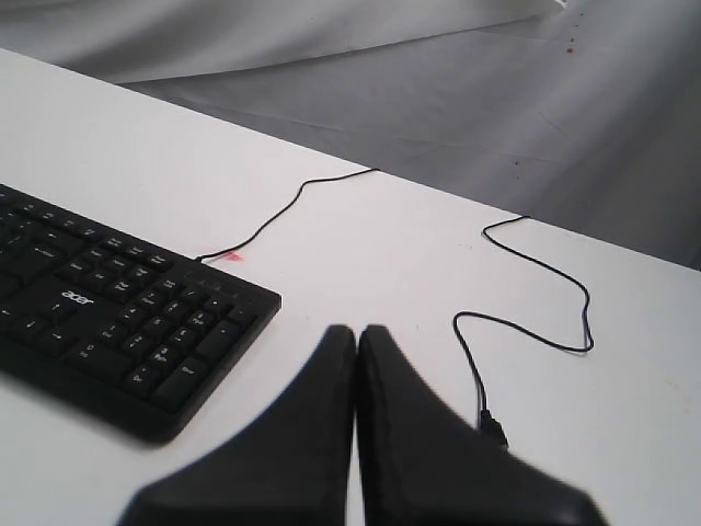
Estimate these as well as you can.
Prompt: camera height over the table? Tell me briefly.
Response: The camera is at 262 mm.

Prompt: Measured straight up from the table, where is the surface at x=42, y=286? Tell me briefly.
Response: It's 16 mm up.

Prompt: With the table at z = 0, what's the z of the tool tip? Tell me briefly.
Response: The tips are 173 mm up.

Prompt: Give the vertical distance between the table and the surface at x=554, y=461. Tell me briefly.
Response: Its height is 0 mm.

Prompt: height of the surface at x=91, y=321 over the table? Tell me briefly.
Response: Its height is 16 mm.

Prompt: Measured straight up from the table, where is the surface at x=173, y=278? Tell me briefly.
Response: It's 19 mm up.

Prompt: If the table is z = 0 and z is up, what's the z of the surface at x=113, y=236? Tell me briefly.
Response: Its height is 19 mm.

